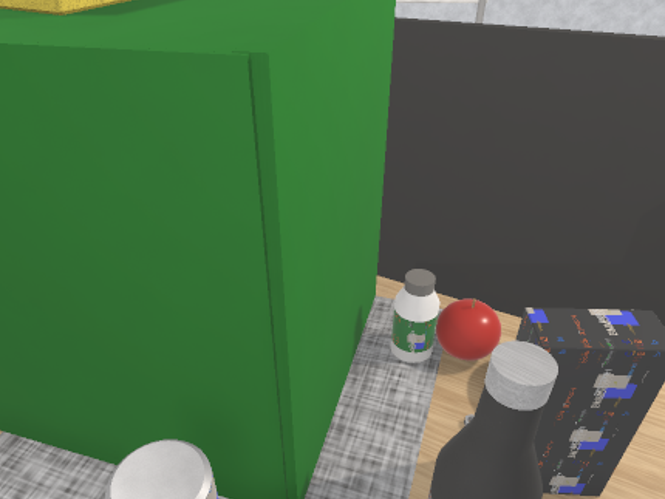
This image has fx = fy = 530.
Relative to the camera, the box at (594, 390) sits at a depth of 15 inches.
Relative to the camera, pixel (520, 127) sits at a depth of 33 inches.
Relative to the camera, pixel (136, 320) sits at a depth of 13 inches.
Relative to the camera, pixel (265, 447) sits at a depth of 15 inches.
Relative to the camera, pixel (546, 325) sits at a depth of 14 inches.
